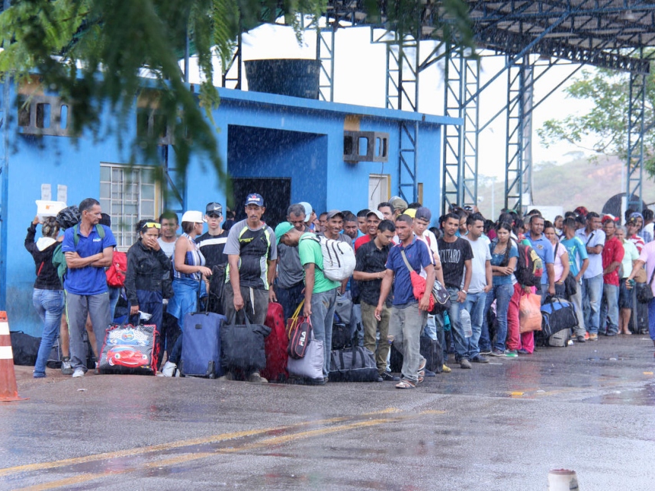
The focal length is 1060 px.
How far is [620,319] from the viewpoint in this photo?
18540 millimetres

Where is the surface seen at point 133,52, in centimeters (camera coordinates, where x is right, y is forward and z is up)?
(-45, 245, 44)

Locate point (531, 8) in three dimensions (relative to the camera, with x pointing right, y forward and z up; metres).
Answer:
(4.64, 24.01, 5.37)

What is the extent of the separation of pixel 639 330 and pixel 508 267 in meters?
5.57

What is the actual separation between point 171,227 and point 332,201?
16.5 m

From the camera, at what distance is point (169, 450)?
7419mm

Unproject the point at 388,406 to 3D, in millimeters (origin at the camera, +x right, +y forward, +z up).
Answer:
(557, 9684, -1474)

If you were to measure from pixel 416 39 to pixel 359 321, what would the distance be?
9597 mm

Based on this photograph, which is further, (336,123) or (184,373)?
(336,123)

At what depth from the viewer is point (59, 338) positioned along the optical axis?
11969 millimetres

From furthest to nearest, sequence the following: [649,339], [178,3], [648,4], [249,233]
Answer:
1. [648,4]
2. [649,339]
3. [249,233]
4. [178,3]

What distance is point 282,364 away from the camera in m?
11.4

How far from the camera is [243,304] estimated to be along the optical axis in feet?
36.5

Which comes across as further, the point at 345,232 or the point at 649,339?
the point at 649,339

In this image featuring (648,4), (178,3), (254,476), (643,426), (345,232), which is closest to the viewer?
(178,3)

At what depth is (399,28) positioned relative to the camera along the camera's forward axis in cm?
292

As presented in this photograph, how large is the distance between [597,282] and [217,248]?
7384mm

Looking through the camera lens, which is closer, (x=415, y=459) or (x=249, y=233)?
(x=415, y=459)

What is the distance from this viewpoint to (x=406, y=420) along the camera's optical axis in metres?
8.86

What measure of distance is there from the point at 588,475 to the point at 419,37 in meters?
4.60

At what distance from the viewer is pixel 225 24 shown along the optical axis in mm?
2944

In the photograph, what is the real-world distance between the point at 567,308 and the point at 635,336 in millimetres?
2573

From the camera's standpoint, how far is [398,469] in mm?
6856
